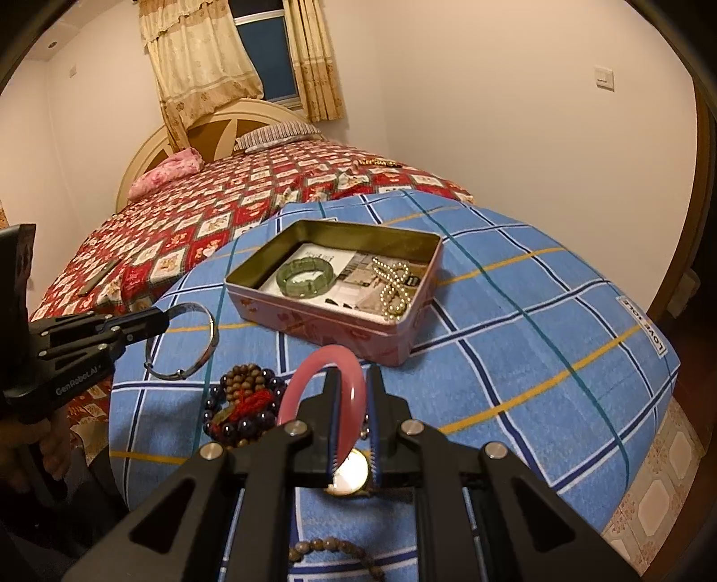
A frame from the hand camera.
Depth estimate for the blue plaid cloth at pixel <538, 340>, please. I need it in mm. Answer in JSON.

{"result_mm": 201}

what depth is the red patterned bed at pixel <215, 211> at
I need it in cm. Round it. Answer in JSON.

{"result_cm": 60}

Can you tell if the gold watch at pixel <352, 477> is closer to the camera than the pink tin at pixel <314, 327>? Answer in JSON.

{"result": true}

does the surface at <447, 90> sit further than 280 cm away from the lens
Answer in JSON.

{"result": false}

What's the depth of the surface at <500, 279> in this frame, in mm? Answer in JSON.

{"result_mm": 271}

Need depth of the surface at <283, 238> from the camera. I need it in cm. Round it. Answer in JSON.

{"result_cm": 34}

